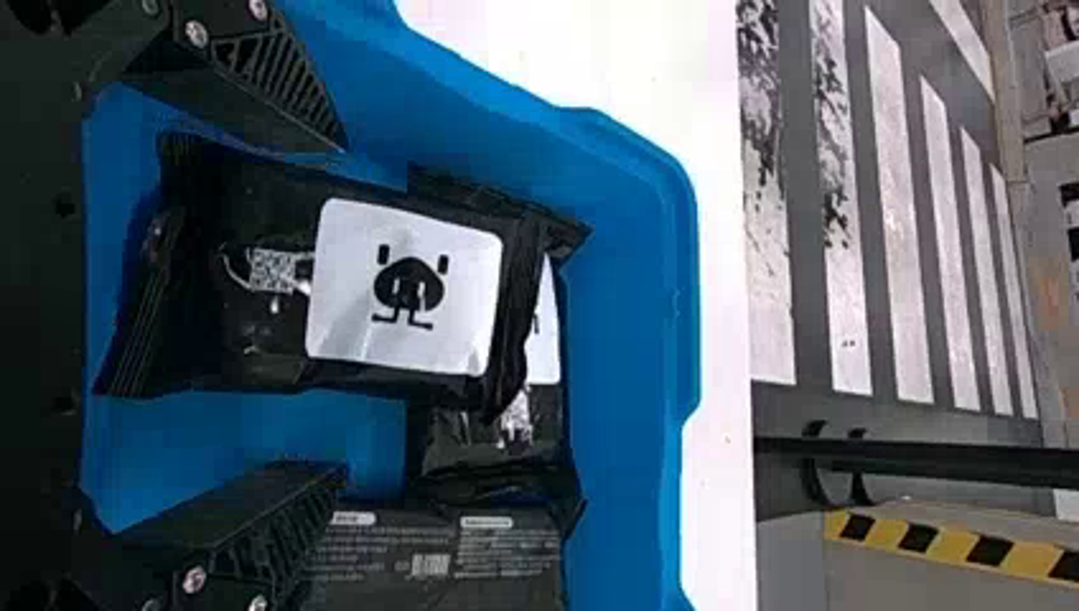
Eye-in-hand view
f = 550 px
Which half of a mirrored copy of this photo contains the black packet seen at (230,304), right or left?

right

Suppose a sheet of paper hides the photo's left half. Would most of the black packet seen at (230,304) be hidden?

yes

